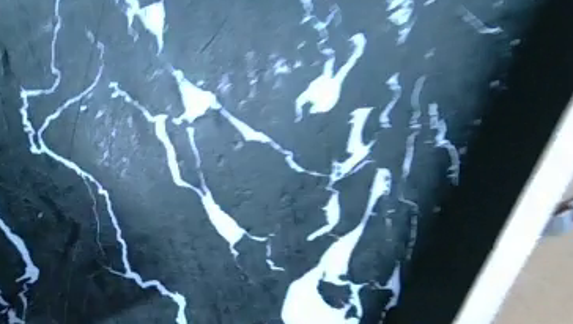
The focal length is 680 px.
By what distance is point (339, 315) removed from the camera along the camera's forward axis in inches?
7.77

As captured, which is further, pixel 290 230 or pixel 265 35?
pixel 290 230

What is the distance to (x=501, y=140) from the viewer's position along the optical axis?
20.0cm

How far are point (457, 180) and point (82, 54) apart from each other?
117 mm

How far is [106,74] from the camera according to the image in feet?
0.45

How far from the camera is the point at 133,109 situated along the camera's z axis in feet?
0.47

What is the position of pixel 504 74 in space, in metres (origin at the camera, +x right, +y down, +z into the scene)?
(0.057, -0.023, 0.202)

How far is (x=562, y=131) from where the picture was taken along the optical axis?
7.57 inches

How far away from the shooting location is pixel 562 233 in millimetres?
225

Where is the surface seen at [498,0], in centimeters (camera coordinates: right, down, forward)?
(5.2, -4.0, 19.1)

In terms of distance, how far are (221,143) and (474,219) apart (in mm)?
81

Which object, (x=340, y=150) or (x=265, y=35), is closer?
(x=265, y=35)

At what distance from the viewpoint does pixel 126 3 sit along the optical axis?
13.4 cm

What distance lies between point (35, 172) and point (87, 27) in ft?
0.10

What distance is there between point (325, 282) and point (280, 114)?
0.172 ft

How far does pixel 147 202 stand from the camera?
0.493 ft

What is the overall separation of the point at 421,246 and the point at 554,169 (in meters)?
0.04

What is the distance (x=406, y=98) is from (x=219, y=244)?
0.06 m

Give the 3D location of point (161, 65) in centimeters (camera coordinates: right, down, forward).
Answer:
(-2.6, -2.0, 14.3)

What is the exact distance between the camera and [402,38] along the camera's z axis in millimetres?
177
